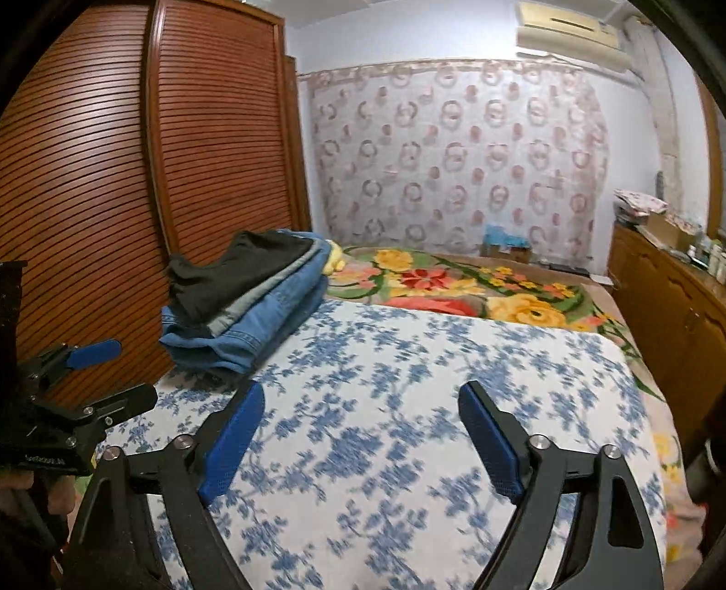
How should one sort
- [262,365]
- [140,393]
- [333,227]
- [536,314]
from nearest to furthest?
[140,393], [262,365], [536,314], [333,227]

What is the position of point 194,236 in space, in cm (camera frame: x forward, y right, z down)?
(84.7, -58.5, -21.1)

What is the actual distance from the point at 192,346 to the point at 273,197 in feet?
3.404

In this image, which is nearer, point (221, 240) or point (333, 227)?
point (221, 240)

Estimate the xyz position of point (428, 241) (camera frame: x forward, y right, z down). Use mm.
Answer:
(2072, 495, -403)

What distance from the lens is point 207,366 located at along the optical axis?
1.093 feet

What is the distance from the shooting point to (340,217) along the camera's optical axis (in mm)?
2283

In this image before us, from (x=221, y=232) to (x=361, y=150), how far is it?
140.7 centimetres

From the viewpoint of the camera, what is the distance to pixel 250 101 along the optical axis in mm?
929

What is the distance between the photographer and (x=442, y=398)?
291 mm

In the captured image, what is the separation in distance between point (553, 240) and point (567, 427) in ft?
6.119

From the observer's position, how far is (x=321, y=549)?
15.2cm

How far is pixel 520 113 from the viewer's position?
1.376 meters

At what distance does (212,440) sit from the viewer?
67mm

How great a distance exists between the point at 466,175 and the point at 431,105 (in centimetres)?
56.2

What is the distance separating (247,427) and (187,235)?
0.956 m

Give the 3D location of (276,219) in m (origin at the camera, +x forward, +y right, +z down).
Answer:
(1.248, -0.404, -0.358)

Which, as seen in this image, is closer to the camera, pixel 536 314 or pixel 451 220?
pixel 536 314

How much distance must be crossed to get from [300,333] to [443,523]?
331mm

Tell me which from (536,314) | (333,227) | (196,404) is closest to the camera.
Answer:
(196,404)

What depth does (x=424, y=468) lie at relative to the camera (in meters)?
0.218

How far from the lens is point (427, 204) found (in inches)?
76.78

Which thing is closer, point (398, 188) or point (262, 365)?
point (262, 365)
